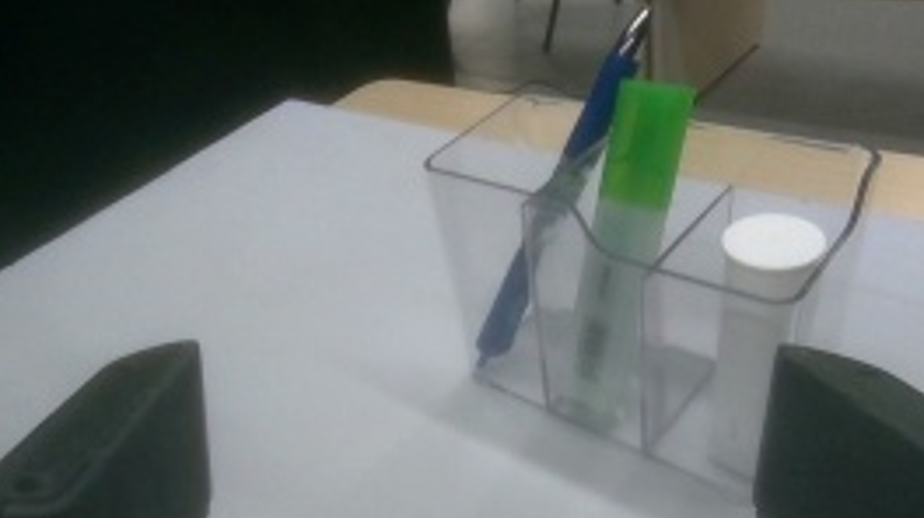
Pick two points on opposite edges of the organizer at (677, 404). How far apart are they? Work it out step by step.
Real size ≈ 12.2 cm
Edges: (444, 221), (815, 324)
Size in the image = sqrt((815 - 444)^2 + (324 - 221)^2) = 385 px
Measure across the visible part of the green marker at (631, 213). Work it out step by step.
Real size ≈ 12.2 cm
Edges: (590, 426), (657, 86)
Size in the image = sqrt((657 - 590)^2 + (426 - 86)^2) = 347 px
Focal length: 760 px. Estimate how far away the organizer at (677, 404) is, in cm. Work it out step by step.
Distance = focal length * real size / size in the image = 760 * 12.2 / 385 = 24.1 cm
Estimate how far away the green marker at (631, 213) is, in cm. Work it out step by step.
Distance = focal length * real size / size in the image = 760 * 12.2 / 347 = 26.7 cm
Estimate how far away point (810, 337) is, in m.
0.219
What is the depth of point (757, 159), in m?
0.240
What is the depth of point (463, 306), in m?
0.296
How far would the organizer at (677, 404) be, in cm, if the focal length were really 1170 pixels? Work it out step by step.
Distance = focal length * real size / size in the image = 1170 * 12.2 / 385 = 37.1 cm
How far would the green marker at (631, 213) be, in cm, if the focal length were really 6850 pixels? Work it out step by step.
Distance = focal length * real size / size in the image = 6850 * 12.2 / 347 = 240.8 cm
